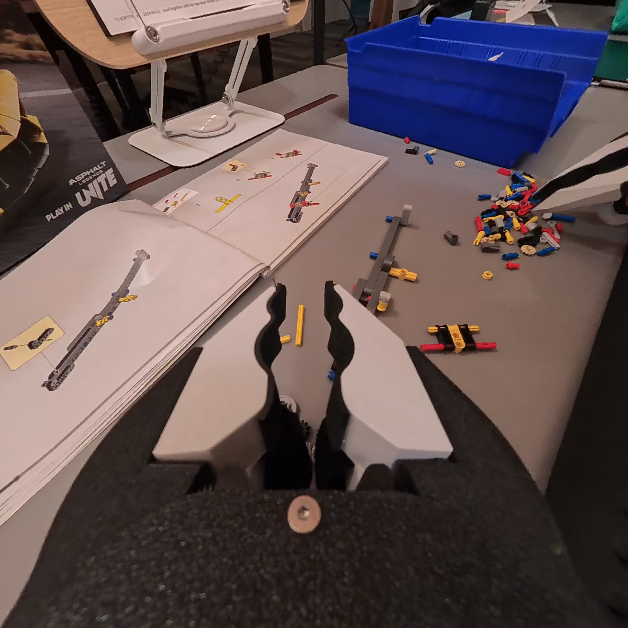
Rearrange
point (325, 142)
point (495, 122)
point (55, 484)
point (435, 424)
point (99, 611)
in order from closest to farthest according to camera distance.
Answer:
point (99, 611) < point (435, 424) < point (55, 484) < point (495, 122) < point (325, 142)

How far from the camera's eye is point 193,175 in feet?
1.261

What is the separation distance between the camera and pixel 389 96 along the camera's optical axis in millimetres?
414

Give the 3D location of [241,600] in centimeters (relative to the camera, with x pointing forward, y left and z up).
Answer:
(3.9, 1.1, -4.2)

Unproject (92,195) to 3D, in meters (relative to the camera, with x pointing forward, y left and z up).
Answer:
(0.322, 0.258, 0.138)

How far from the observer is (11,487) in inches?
6.39

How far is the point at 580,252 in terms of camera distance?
0.282 meters

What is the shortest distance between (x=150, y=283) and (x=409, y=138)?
0.421 m

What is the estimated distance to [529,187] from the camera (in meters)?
0.347

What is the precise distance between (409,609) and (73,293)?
31.7cm

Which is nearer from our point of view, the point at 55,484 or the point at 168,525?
the point at 168,525

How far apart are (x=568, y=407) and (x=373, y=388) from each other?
19.4 cm

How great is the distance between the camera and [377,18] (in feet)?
11.281

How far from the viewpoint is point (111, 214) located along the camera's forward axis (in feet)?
0.925

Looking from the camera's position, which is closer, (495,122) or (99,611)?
(99,611)

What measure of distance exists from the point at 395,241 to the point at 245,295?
0.164 metres

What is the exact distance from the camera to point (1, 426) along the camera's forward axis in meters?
0.183

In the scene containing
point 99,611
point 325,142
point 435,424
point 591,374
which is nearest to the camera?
point 99,611

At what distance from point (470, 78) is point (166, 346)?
1.464 feet

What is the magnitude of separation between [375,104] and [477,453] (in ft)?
1.680

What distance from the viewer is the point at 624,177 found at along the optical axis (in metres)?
0.237

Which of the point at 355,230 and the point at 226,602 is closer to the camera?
the point at 226,602

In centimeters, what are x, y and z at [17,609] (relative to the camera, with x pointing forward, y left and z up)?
(4.1, 4.6, -4.6)
